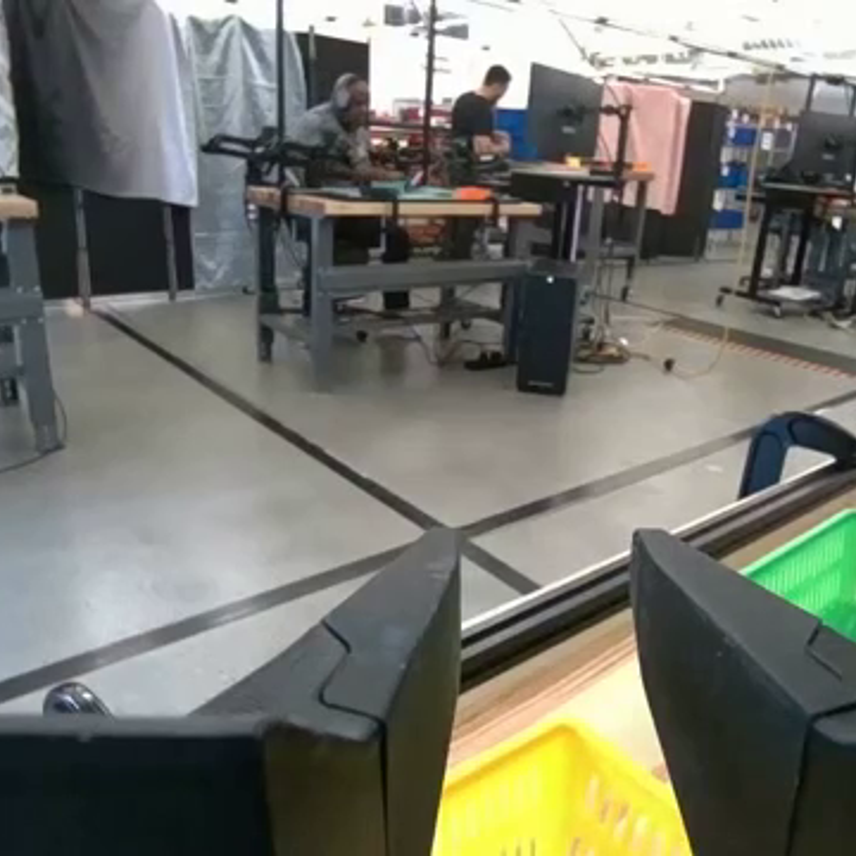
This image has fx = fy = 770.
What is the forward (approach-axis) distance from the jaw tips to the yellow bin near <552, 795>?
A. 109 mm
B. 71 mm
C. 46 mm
A
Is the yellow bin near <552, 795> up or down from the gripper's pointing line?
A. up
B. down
B
